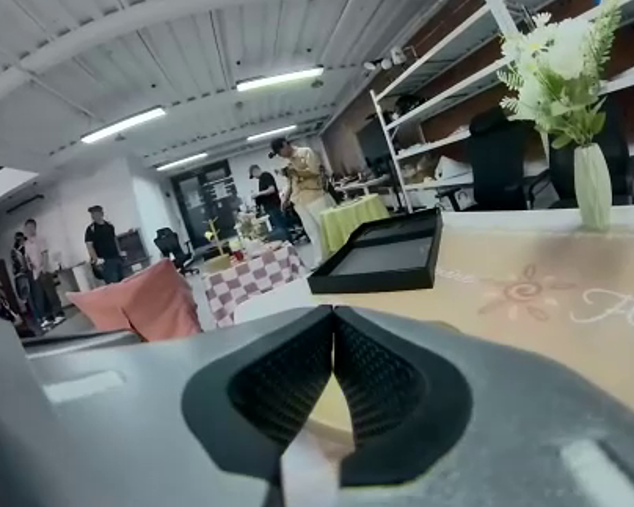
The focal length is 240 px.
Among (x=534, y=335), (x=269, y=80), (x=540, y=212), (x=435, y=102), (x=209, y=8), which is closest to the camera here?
(x=534, y=335)

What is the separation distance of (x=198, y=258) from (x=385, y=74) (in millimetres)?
5140

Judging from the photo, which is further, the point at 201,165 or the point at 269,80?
the point at 201,165

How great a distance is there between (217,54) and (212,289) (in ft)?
8.72

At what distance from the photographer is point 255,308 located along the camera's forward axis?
478 mm

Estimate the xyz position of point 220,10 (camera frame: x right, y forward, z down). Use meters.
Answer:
(-0.988, 1.397, -2.185)

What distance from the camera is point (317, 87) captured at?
3079 millimetres

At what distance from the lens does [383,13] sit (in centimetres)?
191.0

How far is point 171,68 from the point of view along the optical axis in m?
2.02

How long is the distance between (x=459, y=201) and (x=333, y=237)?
4.348ft

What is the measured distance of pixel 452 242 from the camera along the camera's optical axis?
1.404 feet

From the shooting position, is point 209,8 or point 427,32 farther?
point 427,32

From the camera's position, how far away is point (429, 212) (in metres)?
0.55

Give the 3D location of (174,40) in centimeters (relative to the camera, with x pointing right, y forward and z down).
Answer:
(-153.2, 158.6, -203.9)

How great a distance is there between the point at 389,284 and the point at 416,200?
345.5 cm

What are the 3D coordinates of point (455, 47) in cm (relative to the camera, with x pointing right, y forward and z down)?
(130.1, 142.9, -183.2)

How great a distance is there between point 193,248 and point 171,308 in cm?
411.4

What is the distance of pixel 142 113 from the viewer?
84.64 inches

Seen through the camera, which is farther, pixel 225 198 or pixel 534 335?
pixel 225 198

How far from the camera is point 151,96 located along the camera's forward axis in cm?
242.0

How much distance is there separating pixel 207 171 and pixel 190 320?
13.507 ft

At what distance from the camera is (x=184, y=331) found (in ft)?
4.34

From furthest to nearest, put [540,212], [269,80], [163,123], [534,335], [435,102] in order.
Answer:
[163,123] → [269,80] → [435,102] → [540,212] → [534,335]
